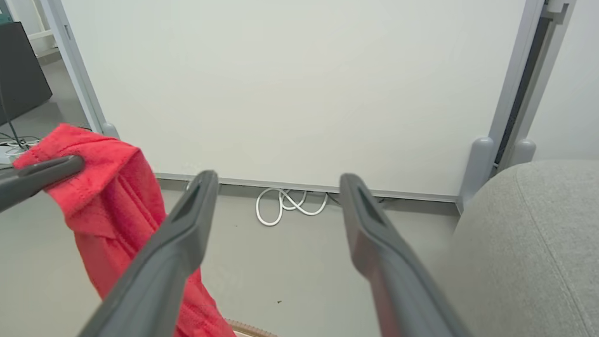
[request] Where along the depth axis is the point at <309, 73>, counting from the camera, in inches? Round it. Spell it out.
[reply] twenty-six inches
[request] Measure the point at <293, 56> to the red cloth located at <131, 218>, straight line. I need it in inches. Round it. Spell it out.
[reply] twenty-one inches
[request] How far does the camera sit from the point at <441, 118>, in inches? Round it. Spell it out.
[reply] twenty-six inches
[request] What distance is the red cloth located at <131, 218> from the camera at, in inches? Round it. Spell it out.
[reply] seven inches
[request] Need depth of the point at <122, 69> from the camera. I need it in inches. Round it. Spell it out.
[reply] twenty-nine inches
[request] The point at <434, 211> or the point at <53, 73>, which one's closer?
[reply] the point at <434, 211>
